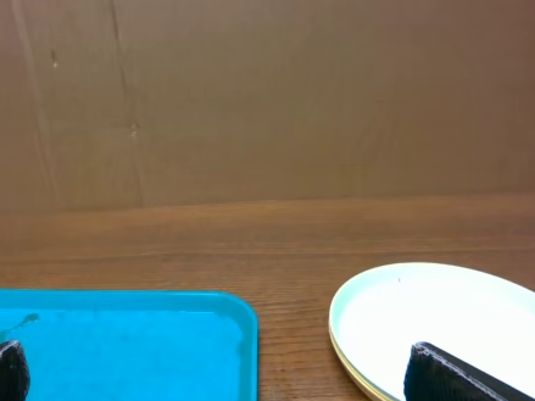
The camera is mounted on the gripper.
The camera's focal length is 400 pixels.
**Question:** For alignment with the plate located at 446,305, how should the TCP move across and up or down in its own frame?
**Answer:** Right by 0.214 m, down by 0.154 m

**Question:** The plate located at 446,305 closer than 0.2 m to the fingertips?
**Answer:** No

